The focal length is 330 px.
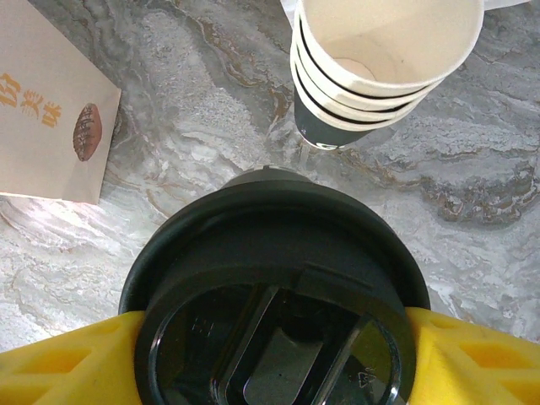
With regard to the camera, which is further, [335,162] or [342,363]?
[335,162]

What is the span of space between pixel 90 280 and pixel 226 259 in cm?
27.5

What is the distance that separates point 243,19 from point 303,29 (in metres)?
0.19

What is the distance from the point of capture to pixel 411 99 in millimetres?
169

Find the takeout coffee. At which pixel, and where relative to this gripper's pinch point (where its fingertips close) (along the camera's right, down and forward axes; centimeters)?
(270, 286), offset (-0.1, -1.6, -1.9)

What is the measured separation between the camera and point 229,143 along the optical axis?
307 millimetres

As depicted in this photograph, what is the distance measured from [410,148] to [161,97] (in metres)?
0.24

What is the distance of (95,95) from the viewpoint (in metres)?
0.26

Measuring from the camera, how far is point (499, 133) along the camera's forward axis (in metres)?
0.31

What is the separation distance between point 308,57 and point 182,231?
0.12 meters

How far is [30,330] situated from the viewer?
28.7 centimetres

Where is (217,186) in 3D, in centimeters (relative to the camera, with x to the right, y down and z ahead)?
(-4.9, -1.5, 30.3)

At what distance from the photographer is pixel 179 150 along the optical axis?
30.5 centimetres

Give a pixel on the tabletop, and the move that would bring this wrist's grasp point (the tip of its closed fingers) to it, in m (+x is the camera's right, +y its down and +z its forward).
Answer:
(211, 110), offset (-0.057, -0.123, 0.216)

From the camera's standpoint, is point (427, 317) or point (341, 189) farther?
point (341, 189)

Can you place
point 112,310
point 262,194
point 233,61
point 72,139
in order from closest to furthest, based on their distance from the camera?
point 262,194
point 72,139
point 112,310
point 233,61

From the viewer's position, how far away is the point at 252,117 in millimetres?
309

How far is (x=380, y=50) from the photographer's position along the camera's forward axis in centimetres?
23.4

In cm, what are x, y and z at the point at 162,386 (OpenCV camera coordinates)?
(-2.7, 4.6, 8.2)
